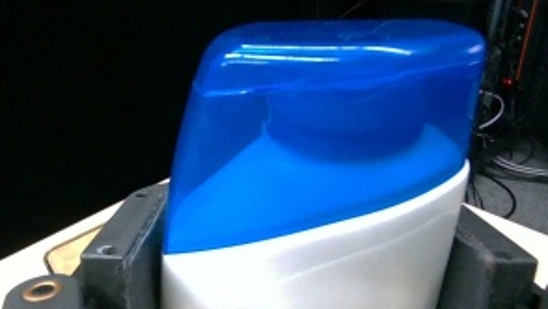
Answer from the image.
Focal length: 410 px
Measured from the camera, pixel <280, 190> is 6.6 cm away.
The camera sees pixel <295, 123> at a depth of 6.3 cm.
The bottle at pixel <319, 267> lies at roughly 6.7 cm from the camera.
Comparing pixel <127, 144> with pixel <509, 71>, the object at greater depth is pixel <509, 71>.
